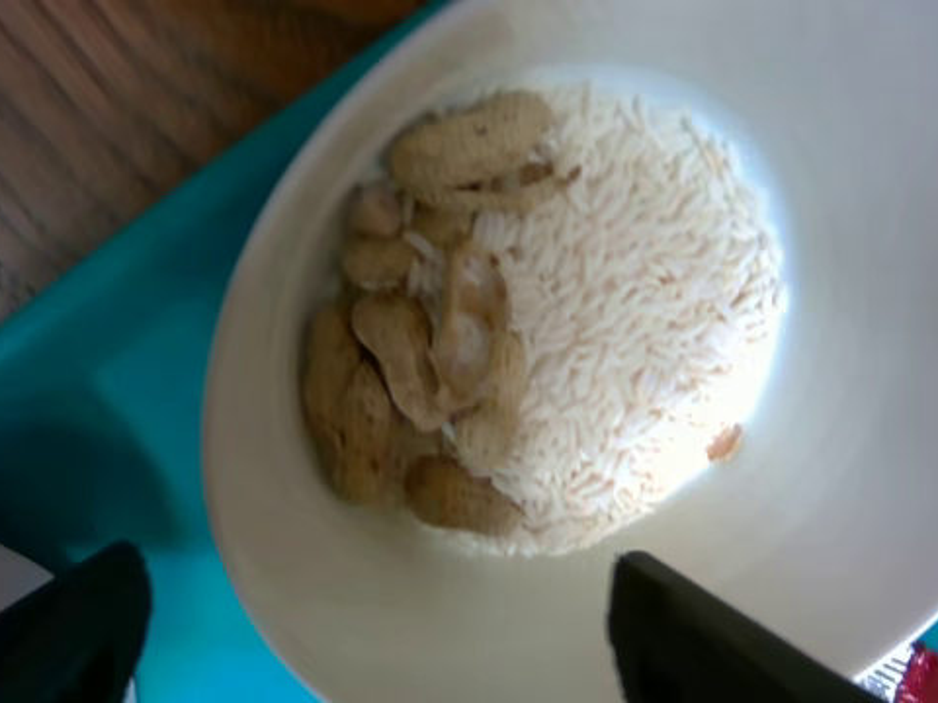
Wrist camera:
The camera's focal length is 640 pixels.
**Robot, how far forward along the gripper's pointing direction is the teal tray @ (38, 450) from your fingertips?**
0.03 m

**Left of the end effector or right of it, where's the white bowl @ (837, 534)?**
right

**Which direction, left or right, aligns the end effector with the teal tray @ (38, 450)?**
left

